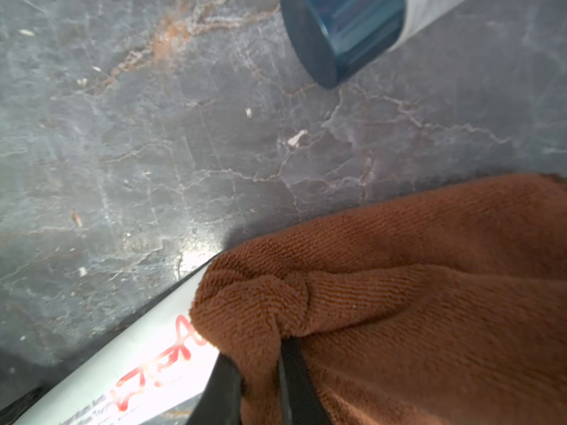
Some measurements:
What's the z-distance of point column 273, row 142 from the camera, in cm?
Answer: approximately 9.1 centimeters
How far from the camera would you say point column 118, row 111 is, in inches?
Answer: approximately 3.4 inches
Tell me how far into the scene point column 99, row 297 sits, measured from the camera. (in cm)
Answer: approximately 10.8 centimeters
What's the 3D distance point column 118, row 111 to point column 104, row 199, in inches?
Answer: approximately 1.4 inches
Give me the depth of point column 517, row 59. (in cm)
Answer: approximately 8.6 centimeters
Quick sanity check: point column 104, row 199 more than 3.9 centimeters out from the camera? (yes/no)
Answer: yes
